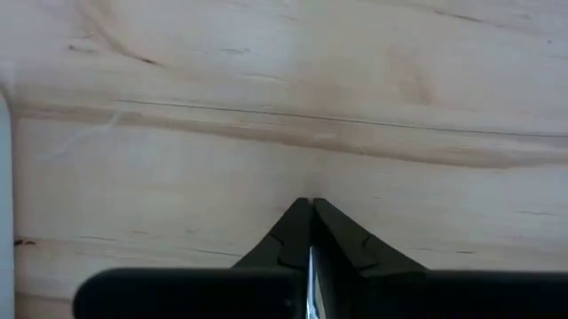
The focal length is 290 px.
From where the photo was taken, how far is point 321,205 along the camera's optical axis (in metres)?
0.10

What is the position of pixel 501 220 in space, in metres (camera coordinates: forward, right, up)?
(0.106, 0.081, -0.022)

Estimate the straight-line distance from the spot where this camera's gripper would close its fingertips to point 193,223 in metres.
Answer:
0.05

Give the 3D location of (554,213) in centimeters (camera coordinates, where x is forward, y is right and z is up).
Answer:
(10.4, 9.8, -1.9)

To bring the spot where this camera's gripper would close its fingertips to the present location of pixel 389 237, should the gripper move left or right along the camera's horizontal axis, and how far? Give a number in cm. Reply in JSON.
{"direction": "right", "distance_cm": 2.9}

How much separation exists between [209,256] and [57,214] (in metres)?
0.06

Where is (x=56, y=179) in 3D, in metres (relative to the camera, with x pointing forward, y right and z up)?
(0.112, -0.089, -0.007)

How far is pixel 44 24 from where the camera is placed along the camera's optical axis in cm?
10.1

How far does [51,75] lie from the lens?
0.343ft

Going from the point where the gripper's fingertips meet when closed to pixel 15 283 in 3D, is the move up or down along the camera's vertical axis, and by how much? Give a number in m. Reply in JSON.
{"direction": "down", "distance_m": 0.033}

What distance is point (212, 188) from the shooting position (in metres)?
0.11

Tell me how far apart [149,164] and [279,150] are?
0.05 meters

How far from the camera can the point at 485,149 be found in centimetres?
10.1

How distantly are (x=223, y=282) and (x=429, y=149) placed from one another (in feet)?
0.30

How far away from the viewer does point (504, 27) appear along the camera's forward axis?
9.4 centimetres

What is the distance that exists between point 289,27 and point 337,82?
2.5 cm

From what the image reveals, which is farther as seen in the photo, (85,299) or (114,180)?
(114,180)

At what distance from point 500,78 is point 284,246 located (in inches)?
3.64

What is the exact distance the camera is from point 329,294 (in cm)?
7.9

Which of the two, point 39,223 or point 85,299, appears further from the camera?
point 39,223

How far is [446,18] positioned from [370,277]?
0.290ft

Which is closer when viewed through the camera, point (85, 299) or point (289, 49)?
point (85, 299)

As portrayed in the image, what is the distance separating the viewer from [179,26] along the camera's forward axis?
0.325ft

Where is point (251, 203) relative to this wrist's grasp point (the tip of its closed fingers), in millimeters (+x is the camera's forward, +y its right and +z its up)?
(0, -23, 3)

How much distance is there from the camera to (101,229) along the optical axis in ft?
0.38
